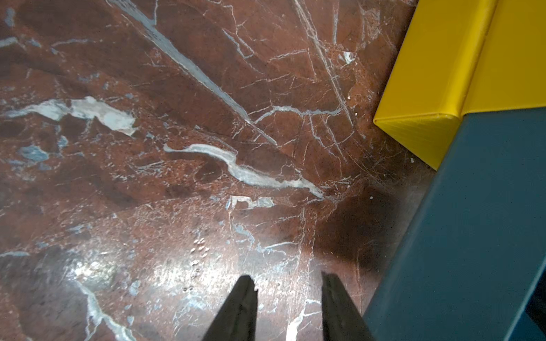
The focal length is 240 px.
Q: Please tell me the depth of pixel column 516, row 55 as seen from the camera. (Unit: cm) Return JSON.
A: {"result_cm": 12.2}
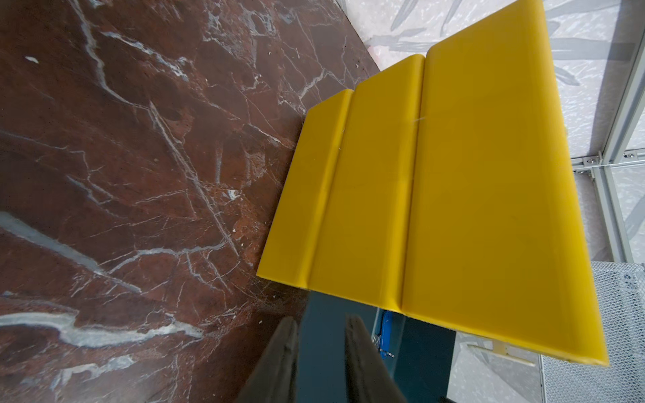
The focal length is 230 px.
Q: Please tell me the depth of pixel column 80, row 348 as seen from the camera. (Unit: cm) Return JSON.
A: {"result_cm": 13.9}
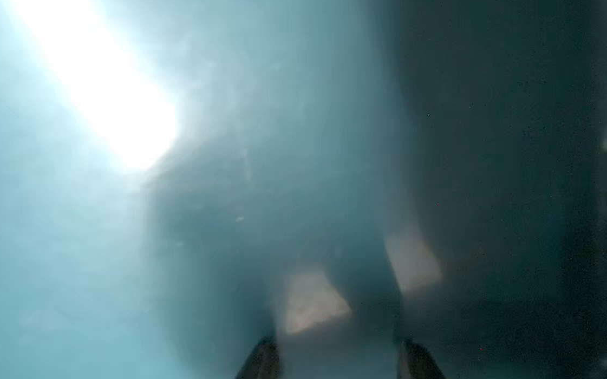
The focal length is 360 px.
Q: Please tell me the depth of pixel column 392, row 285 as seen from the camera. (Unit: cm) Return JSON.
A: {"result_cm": 9.5}
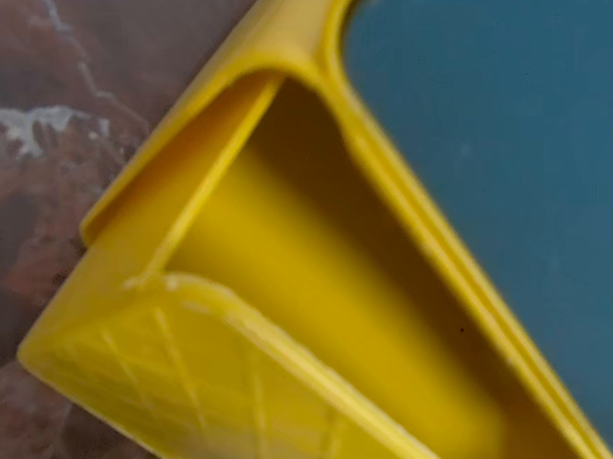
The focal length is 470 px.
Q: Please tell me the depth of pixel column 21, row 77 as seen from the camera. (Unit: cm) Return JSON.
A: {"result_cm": 10.7}
